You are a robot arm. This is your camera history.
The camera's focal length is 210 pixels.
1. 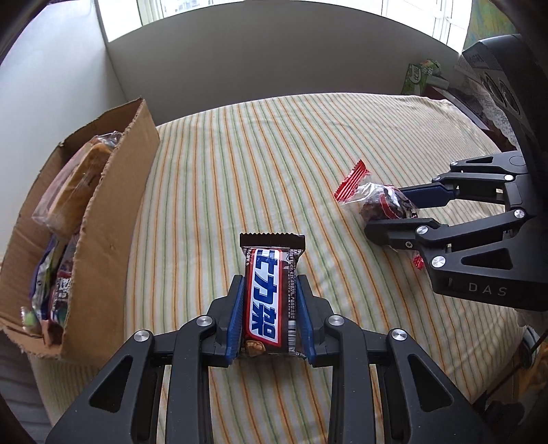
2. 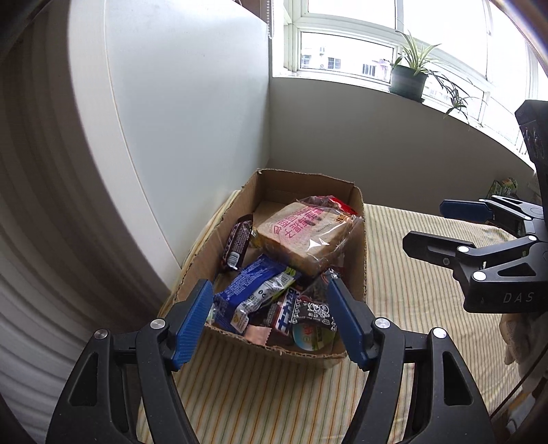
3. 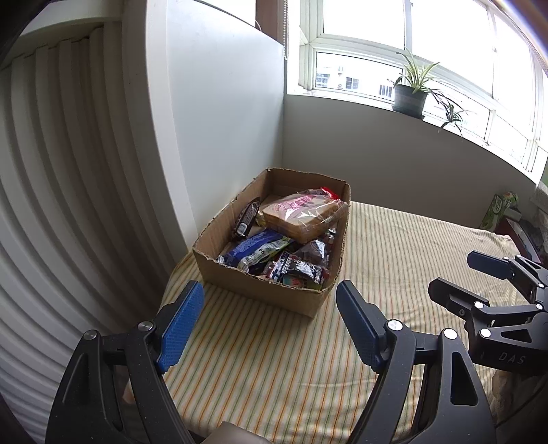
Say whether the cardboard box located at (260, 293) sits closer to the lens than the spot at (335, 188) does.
Yes
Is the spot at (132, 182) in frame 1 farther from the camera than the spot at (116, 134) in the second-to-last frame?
Yes
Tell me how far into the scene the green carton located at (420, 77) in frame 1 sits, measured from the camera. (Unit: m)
0.532 m
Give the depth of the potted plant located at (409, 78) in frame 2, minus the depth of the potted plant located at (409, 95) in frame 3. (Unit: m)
-0.076 m
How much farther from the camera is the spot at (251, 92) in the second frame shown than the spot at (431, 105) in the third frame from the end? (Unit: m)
0.171 m
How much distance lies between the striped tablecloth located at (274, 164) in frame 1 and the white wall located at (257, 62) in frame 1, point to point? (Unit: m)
0.565 m
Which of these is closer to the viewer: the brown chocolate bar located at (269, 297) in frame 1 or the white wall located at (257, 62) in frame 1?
The brown chocolate bar
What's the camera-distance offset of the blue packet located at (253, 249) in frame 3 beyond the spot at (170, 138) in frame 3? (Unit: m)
0.066 m
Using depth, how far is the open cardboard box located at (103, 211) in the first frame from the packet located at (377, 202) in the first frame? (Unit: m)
0.187 m
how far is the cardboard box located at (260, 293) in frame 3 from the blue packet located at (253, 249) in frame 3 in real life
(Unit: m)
0.066 m
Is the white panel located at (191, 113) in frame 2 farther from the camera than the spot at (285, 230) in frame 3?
No
